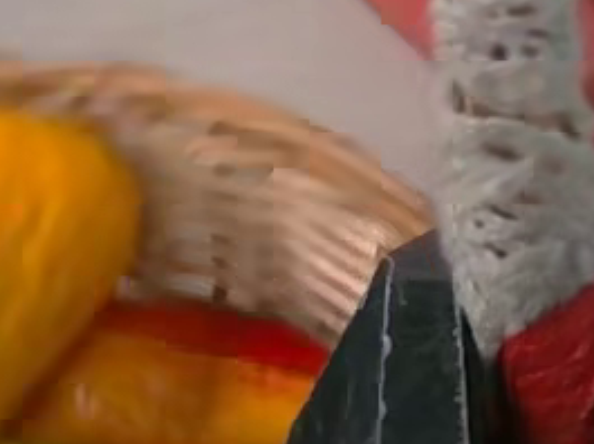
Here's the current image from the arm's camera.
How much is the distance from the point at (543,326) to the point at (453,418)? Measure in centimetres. 1 centimetre
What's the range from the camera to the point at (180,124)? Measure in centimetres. 21 centimetres
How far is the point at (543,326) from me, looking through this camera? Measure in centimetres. 7 centimetres
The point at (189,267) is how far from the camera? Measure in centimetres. 23 centimetres
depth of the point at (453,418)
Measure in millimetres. 61 millimetres
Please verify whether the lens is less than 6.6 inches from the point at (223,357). no
